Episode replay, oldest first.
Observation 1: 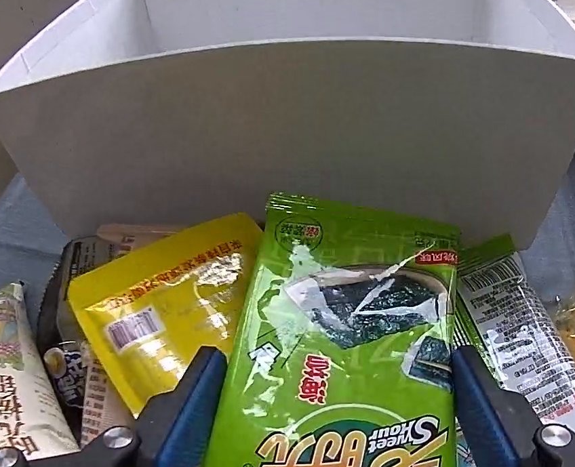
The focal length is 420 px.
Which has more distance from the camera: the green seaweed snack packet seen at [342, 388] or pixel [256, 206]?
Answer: pixel [256, 206]
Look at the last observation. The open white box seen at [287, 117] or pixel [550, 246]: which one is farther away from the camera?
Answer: pixel [550, 246]
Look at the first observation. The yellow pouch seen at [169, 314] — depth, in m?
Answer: 0.148
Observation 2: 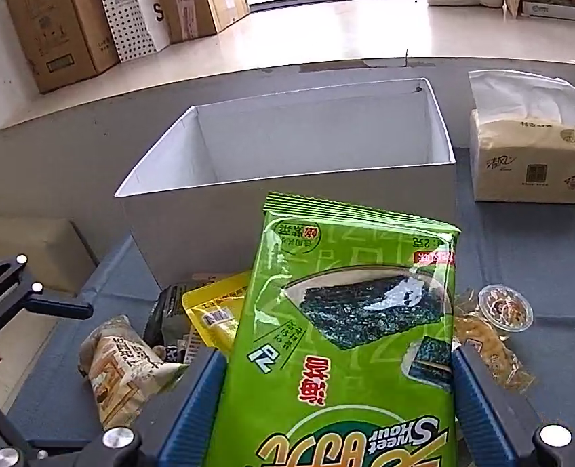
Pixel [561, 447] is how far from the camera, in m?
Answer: 0.061
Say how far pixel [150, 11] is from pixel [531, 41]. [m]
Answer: 0.765
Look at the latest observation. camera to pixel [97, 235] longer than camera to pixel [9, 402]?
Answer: Yes
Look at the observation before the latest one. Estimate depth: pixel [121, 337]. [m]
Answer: 0.140
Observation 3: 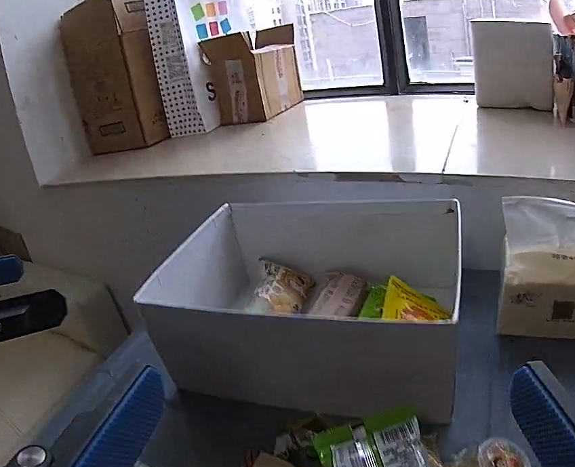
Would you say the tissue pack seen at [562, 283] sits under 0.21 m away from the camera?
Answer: No
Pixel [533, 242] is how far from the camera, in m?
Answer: 0.369
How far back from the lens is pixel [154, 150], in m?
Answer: 0.890
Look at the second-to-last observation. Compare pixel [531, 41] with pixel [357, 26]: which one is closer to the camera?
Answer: pixel [531, 41]
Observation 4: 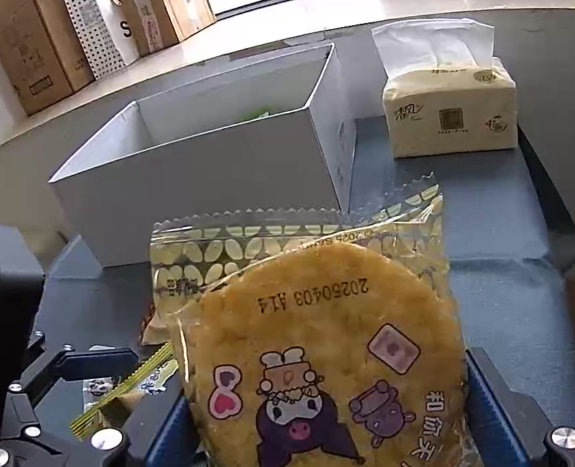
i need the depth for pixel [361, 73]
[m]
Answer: 0.509
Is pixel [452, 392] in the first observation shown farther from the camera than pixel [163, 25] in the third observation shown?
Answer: No
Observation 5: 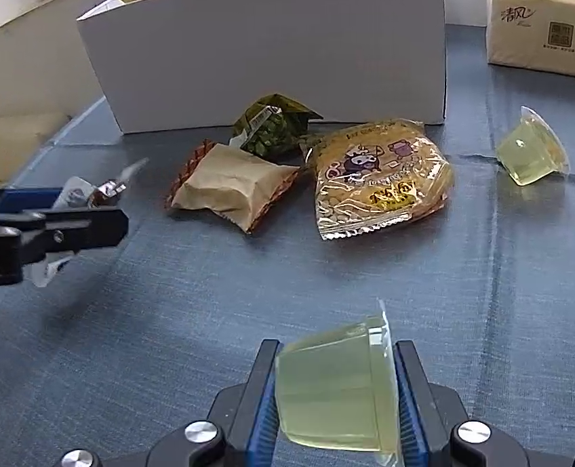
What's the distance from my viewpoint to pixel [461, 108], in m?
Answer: 0.285
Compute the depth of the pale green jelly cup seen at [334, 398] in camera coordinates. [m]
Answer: 0.094
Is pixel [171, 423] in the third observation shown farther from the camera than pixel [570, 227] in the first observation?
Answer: Yes
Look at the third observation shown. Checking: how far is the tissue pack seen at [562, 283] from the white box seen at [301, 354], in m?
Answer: 0.253
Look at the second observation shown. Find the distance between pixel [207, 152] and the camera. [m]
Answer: 0.538
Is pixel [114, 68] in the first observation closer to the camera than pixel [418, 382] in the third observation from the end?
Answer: Yes
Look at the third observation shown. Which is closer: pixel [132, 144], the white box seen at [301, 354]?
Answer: white box seen at [301, 354]
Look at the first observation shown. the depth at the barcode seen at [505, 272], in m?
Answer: 0.152
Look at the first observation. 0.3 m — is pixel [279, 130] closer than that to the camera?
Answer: Yes
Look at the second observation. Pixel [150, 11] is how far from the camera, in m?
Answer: 0.807
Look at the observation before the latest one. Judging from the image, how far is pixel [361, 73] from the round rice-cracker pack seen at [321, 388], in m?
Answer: 0.491
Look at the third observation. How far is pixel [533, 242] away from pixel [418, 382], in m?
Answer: 0.195
